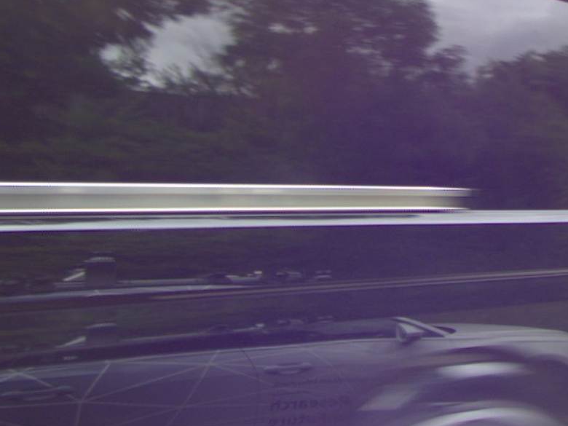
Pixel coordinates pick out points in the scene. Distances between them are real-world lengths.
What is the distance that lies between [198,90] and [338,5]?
40 centimetres

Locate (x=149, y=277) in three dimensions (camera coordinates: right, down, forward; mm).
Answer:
(-288, 139, 1705)

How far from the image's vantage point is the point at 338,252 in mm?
1832

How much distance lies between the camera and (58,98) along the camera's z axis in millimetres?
1659

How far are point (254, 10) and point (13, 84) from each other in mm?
539

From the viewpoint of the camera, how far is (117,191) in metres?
1.69

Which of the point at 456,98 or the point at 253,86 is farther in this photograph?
the point at 456,98

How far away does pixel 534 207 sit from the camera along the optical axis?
2.07 metres

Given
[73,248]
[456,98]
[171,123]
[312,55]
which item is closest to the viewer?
[73,248]

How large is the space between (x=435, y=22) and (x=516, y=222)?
61 centimetres

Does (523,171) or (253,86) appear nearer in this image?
(253,86)

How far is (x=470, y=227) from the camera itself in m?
1.96

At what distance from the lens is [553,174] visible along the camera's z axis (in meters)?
2.08

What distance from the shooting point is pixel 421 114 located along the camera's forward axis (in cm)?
198

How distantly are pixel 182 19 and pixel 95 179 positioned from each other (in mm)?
419

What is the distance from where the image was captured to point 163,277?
171 cm

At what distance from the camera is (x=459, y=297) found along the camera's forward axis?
205 cm

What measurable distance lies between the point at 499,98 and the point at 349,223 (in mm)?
671

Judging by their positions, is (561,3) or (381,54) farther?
(561,3)

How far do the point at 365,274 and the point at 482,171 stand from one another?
48 centimetres

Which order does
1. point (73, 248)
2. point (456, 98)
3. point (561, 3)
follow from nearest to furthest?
point (73, 248) < point (456, 98) < point (561, 3)

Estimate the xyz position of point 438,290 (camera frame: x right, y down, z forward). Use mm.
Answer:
(427, 207, 1953)

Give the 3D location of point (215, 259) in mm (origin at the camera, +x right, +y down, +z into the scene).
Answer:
(-153, 105, 1757)
